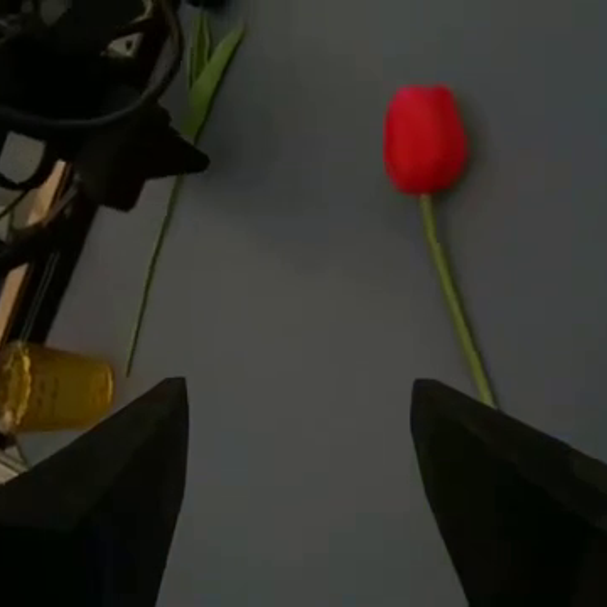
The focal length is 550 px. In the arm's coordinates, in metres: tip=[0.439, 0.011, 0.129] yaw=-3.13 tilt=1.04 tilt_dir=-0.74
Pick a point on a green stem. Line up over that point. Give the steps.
Green stem: pixel (471, 353)
Where the gripper would land: (575, 423)
Offset right in the picture ≈ -0.034 m
Offset up in the picture ≈ 0.028 m
Picture right, in the arm's axes = (cos(yaw), sin(yaw)) = (cos(-3.13), sin(-3.13)) = (-1.000, -0.012)
Picture up, in the arm's axes = (-sin(yaw), cos(yaw)) = (0.012, -1.000)
Move = offset right * picture right + offset up * picture up = -0.034 * (-1.000, -0.012) + 0.028 * (0.012, -1.000) = (0.034, -0.028) m
Goal = tip + move = (0.439, 0.011) + (0.034, -0.028) = (0.473, -0.017) m
Length of the move = sqrt(0.034^2 + (-0.028)^2) = 0.044 m
Lined up already (within 0.02 m)? 0.044 >= 0.02, so no
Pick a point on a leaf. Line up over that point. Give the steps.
Leaf: pixel (204, 90)
Where the gripper would land: (575, 423)
Offset right in the picture ≈ -0.217 m
Offset up in the picture ≈ 0.253 m
Picture right, in the arm's axes = (cos(yaw), sin(yaw)) = (cos(-3.13), sin(-3.13)) = (-1.000, -0.012)
Picture up, in the arm's axes = (-sin(yaw), cos(yaw)) = (0.012, -1.000)
Move = offset right * picture right + offset up * picture up = -0.217 * (-1.000, -0.012) + 0.253 * (0.012, -1.000) = (0.220, -0.250) m
Goal = tip + move = (0.439, 0.011) + (0.220, -0.250) = (0.659, -0.239) m
Length of the move = sqrt(0.220^2 + (-0.250)^2) = 0.333 m
Lined up already (within 0.02 m)? 0.333 >= 0.02, so no
